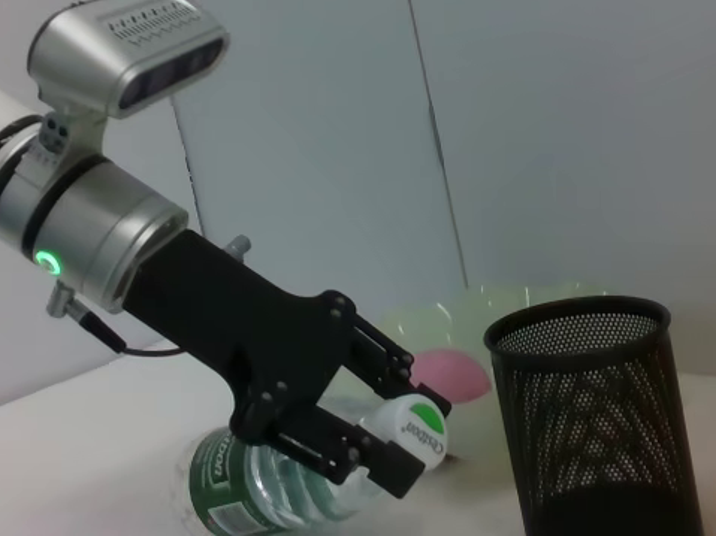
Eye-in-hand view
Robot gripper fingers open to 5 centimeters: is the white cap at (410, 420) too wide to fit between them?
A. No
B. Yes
A.
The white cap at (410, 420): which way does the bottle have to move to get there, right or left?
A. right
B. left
A.
